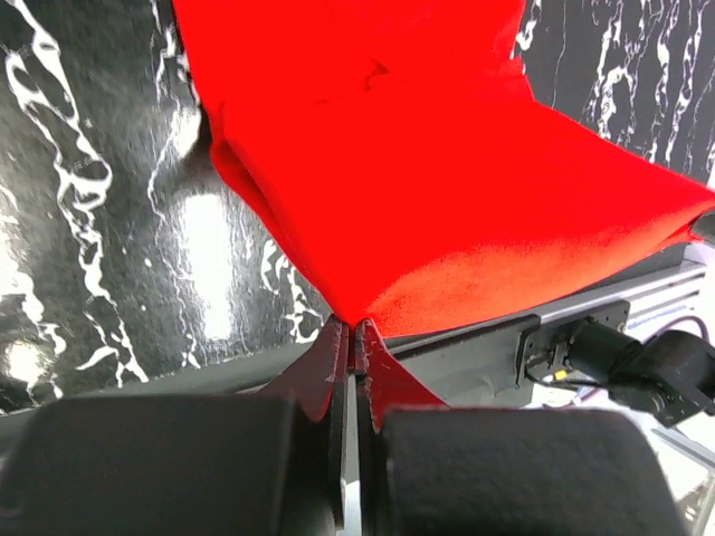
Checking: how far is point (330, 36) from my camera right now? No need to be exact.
27cm.
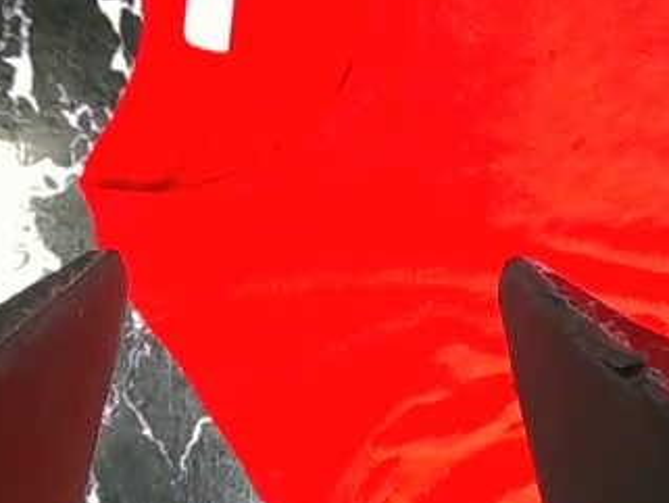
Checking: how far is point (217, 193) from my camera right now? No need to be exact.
31cm.
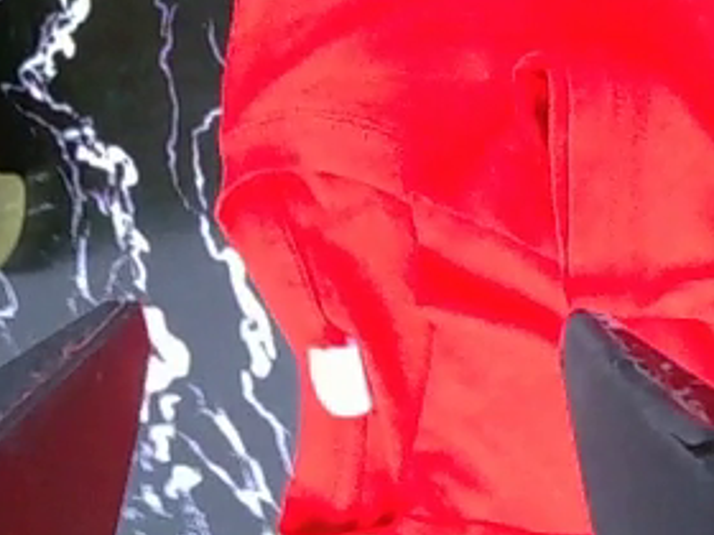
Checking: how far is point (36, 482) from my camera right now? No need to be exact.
10cm.
